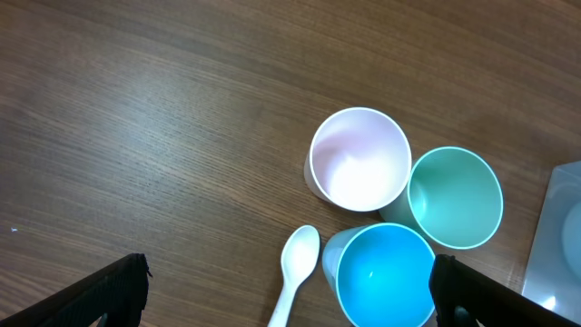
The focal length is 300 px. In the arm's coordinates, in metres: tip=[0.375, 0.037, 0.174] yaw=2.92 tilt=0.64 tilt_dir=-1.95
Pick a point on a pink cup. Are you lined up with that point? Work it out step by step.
Pink cup: pixel (358, 163)
Where the gripper would land if it went straight down: (266, 235)
Error right in the picture ≈ 0.088 m
Error up in the picture ≈ 0.069 m
Picture right, in the arm's axes = (cos(yaw), sin(yaw)) = (cos(2.92), sin(2.92)) = (-0.976, 0.220)
Picture up, in the arm's axes = (-sin(yaw), cos(yaw)) = (-0.220, -0.976)
Move = error right * picture right + error up * picture up = 0.088 * (-0.976, 0.220) + 0.069 * (-0.220, -0.976) = (-0.101, -0.048) m
Target = tip + move = (0.375, 0.037) + (-0.101, -0.048) = (0.274, -0.011) m
Distance to move = sqrt((-0.101)^2 + (-0.048)^2) = 0.112 m
Lined up (within 0.02 m)? 0.112 >= 0.02, so no
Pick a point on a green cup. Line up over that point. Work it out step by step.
Green cup: pixel (448, 205)
Where the gripper would land if it went straight down: (266, 235)
Error right in the picture ≈ 0.162 m
Error up in the picture ≈ 0.027 m
Picture right, in the arm's axes = (cos(yaw), sin(yaw)) = (cos(2.92), sin(2.92)) = (-0.976, 0.220)
Picture up, in the arm's axes = (-sin(yaw), cos(yaw)) = (-0.220, -0.976)
Move = error right * picture right + error up * picture up = 0.162 * (-0.976, 0.220) + 0.027 * (-0.220, -0.976) = (-0.164, 0.009) m
Target = tip + move = (0.375, 0.037) + (-0.164, 0.009) = (0.211, 0.046) m
Distance to move = sqrt((-0.164)^2 + 0.009^2) = 0.164 m
Already lined up (within 0.02 m)? 0.164 >= 0.02, so no
